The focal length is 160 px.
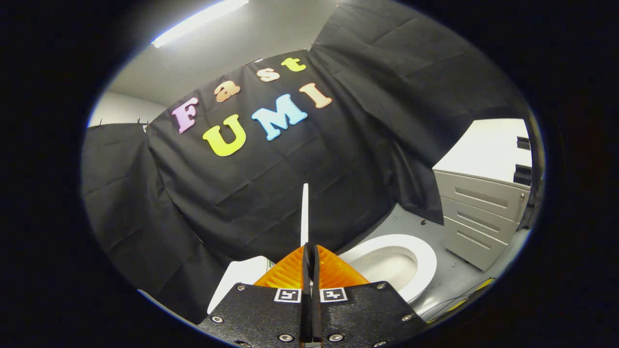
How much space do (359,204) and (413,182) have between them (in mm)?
489

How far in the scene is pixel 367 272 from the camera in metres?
0.396

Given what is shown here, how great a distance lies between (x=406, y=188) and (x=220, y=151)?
1517mm

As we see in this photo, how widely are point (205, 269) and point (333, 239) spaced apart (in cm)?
97.1

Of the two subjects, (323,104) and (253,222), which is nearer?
(253,222)

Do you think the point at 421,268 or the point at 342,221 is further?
the point at 342,221

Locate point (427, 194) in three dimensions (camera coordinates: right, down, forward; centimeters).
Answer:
(86.9, 12.1, 100.7)

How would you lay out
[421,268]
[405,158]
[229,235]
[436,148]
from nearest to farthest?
1. [421,268]
2. [436,148]
3. [229,235]
4. [405,158]

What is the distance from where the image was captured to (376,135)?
117.2cm

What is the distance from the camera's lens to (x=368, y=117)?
1.148m

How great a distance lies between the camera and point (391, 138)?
1.108 meters

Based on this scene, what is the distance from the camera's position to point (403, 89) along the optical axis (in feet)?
2.444

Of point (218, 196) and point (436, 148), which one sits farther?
point (218, 196)

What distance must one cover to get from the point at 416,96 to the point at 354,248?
1036 millimetres

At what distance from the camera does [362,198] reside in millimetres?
1216

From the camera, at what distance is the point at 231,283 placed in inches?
13.41

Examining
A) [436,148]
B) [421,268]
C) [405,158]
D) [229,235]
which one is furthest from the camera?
[405,158]

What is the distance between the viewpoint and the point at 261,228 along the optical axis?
1.028 m

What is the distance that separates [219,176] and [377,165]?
125.8cm

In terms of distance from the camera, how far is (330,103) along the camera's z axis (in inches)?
46.29

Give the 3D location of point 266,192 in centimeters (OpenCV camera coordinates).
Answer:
(-34.3, 9.8, 107.0)

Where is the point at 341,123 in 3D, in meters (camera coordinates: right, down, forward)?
(0.214, -0.532, 1.192)

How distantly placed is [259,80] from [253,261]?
59.88 inches
